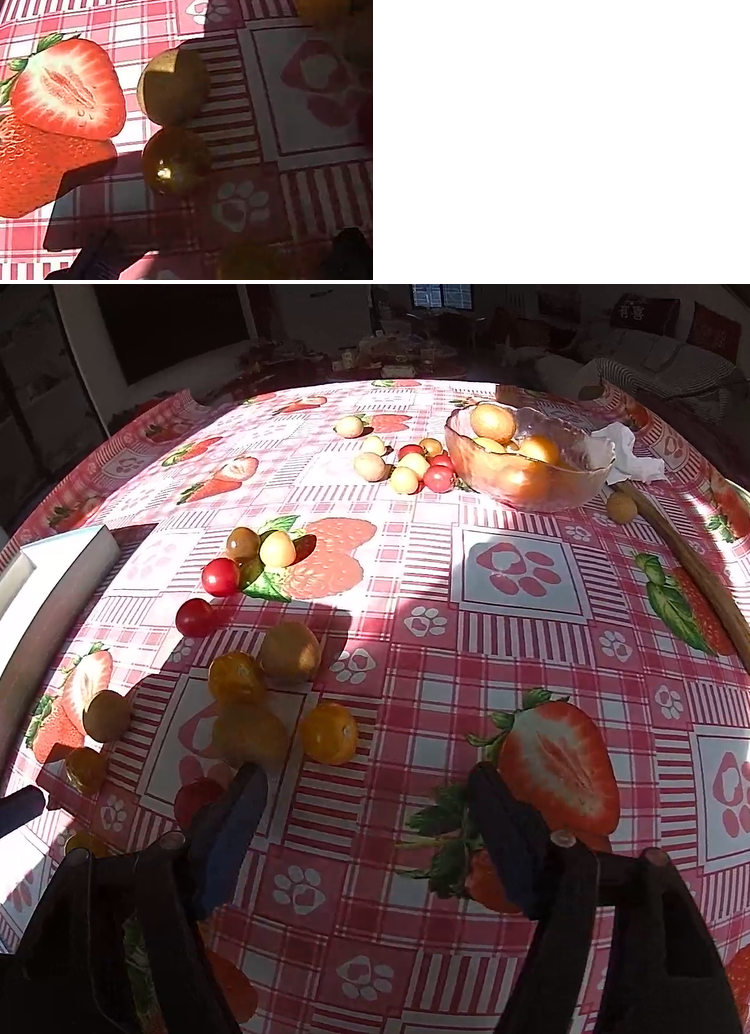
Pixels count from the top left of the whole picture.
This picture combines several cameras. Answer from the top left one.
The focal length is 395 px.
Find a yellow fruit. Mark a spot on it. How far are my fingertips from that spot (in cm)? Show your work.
Where the fingertips would meet: pixel (224, 233), depth ≈ 13.1 cm
Yellow fruit: pixel (250, 276), depth ≈ 10.5 cm
Ahead = object depth − fingertip depth = 10.5 − 13.1 = -2.6 cm
Right of the fingertips ≈ 0.7 cm
Down from the fingertips ≈ 0.6 cm
Distance = √(ahead² + right² + down²) = √((-2.6)² + 0.7² + 0.6²) = 2.8 cm
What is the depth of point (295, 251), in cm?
12.1
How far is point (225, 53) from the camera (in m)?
0.16
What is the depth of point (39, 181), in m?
0.13
